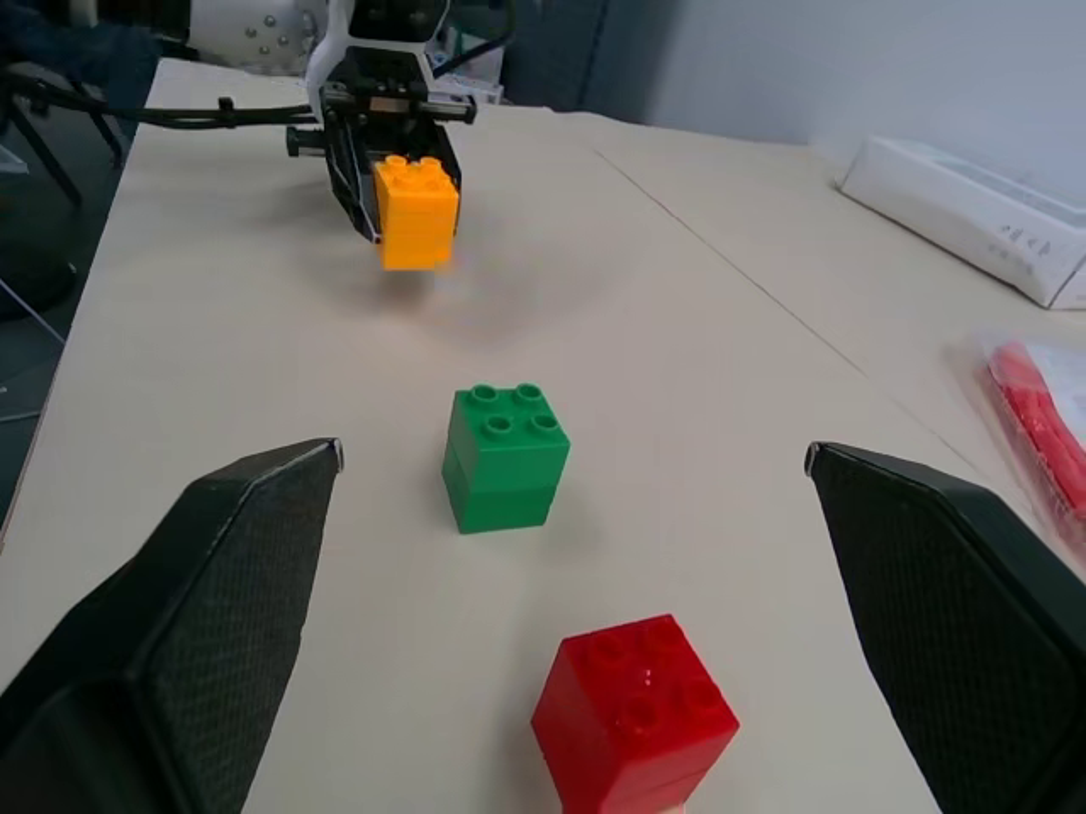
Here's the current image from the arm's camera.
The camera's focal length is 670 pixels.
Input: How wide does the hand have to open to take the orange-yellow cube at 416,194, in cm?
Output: 3.2 centimeters.
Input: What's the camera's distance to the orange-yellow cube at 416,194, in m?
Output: 0.278 meters.
